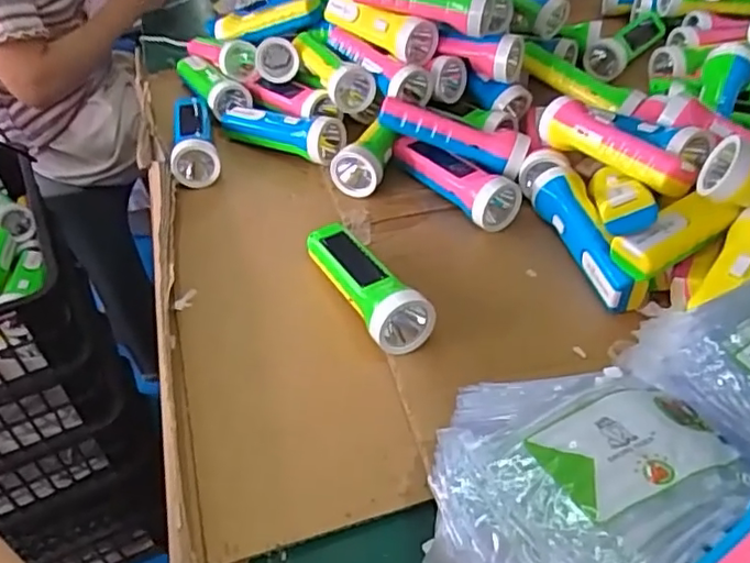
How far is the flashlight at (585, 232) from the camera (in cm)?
62.2
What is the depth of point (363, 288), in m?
0.552
